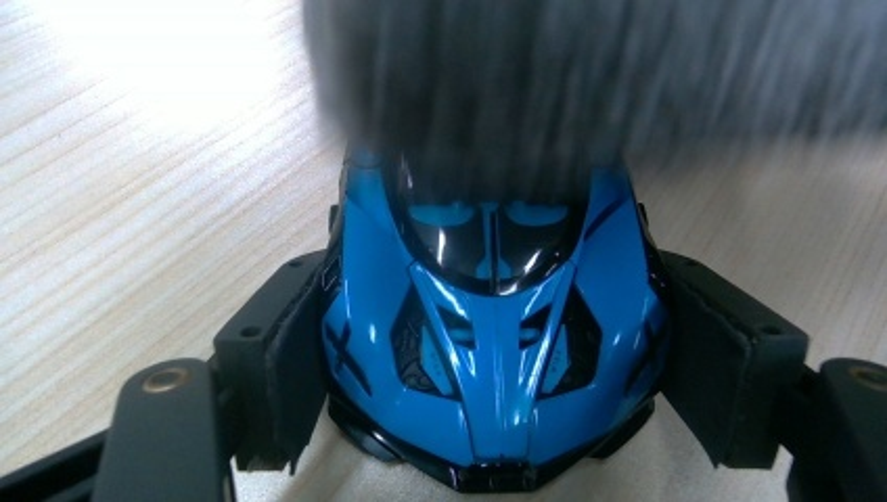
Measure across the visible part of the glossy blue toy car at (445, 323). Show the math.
Real size ≈ 5.9 cm
Edge pixels: (323, 317), (668, 334)
Size in the image = √((668 − 323)² + (334 − 317)²) = 345 px
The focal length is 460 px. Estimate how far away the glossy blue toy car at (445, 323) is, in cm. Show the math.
Distance = focal length × real size / size in the image = 460 × 5.9 / 345 = 7.9 cm
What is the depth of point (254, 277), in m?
0.114
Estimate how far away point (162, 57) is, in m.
0.158
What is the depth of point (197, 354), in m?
0.104
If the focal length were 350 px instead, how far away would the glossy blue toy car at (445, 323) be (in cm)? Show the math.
Distance = focal length × real size / size in the image = 350 × 5.9 / 345 = 6.0 cm
